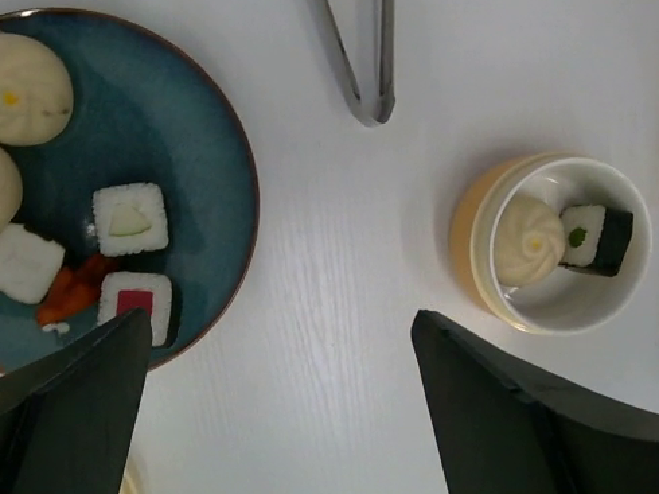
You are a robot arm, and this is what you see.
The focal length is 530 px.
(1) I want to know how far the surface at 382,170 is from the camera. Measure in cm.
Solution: 35.5 centimetres
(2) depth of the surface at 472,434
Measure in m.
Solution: 0.107 metres
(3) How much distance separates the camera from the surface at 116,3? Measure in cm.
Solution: 31.1 centimetres
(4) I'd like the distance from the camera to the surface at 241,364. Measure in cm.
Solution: 34.8 centimetres
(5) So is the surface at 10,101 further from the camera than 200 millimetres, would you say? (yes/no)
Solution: yes
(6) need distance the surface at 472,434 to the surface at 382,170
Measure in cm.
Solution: 26.4 centimetres
